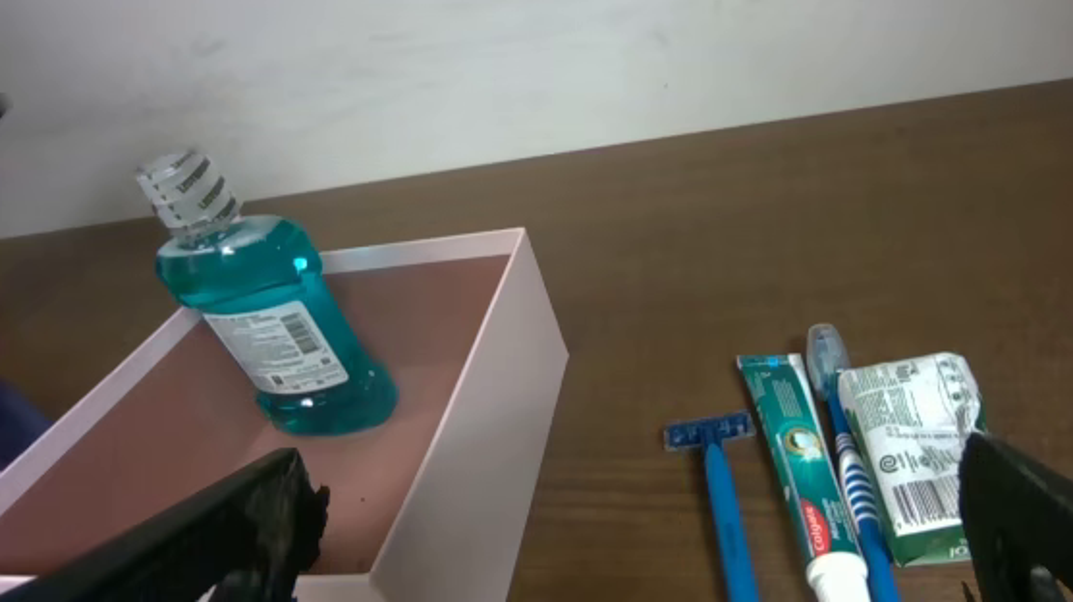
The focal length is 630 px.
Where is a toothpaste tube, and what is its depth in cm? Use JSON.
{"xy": [776, 381], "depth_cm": 31.0}
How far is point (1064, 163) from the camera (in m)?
0.44
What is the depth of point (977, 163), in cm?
46.4
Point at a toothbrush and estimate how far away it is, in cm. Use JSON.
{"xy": [828, 352], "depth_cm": 30.7}
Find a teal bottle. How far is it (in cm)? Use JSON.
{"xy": [240, 267], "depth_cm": 29.2}
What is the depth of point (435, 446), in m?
0.22
